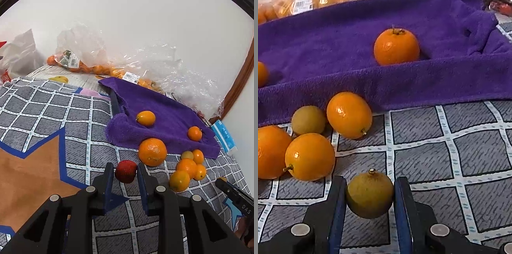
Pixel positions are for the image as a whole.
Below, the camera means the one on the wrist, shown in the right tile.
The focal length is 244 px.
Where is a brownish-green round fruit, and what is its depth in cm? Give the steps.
Pixel: (370, 195)
Opposite edges: (362, 172), (379, 217)
Apparent span = sqrt((379 - 362)^2 + (217 - 172)^2) = 48 px
Physical span: about 2.2 cm
Depth = focal length * physical span / apparent span = 244 * 2.2 / 48 = 11.2 cm
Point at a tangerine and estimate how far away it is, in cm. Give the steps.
Pixel: (396, 47)
Opposite edges: (373, 49), (418, 42)
Apparent span = sqrt((418 - 373)^2 + (49 - 42)^2) = 46 px
Physical span: about 4.2 cm
Depth = focal length * physical span / apparent span = 244 * 4.2 / 46 = 22.3 cm
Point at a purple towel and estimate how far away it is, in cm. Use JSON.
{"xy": [346, 43], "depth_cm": 29.5}
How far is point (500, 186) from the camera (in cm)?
13.0
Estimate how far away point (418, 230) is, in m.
0.08
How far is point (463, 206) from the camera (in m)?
0.13
